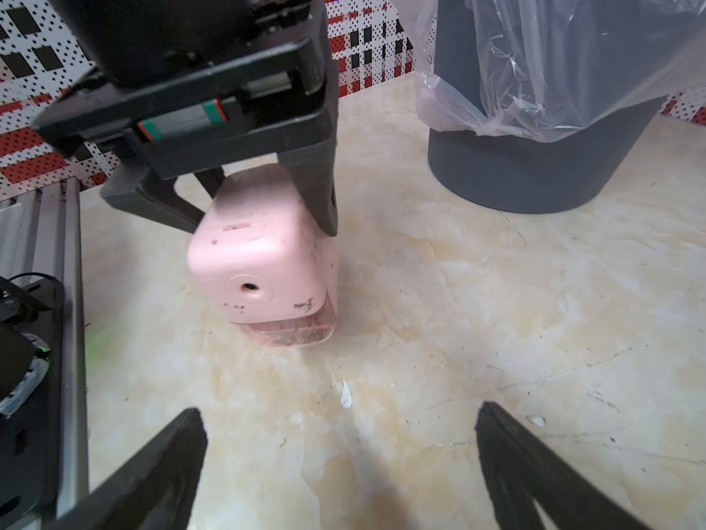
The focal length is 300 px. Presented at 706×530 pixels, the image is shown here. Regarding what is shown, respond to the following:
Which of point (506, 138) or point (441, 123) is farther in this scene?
point (441, 123)

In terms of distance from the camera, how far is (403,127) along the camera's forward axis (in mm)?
451

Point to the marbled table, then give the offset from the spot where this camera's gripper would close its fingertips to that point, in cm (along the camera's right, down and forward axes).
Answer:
[508, 320], offset (12.3, -1.0, 13.9)

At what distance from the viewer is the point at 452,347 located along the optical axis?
0.22 meters

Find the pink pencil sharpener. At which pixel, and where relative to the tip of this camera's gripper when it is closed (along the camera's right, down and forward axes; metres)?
(259, 261), offset (-0.034, -0.051, 0.024)

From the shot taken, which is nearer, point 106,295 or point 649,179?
point 106,295

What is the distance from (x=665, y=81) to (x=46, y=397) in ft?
1.43

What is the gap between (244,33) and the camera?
0.327ft

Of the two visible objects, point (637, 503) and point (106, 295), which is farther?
point (106, 295)

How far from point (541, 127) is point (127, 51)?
0.810 ft

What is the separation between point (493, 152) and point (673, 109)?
40.7cm

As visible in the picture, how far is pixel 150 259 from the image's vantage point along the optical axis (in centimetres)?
29.4

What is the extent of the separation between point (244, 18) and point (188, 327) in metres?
0.22

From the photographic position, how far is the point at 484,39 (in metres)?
0.21

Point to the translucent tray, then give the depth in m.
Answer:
[286,332], 0.159 m

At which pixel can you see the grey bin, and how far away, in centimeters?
(521,174), 27.9 centimeters

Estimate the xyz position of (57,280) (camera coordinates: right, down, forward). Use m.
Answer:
(-0.287, 0.014, 0.272)

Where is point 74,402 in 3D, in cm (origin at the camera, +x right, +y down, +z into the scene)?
(-20.0, 9.2, 20.3)

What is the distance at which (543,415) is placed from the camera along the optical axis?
0.19 metres

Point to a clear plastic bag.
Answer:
(553,69)

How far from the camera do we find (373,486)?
170 millimetres

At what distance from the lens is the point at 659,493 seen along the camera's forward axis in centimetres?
16.6
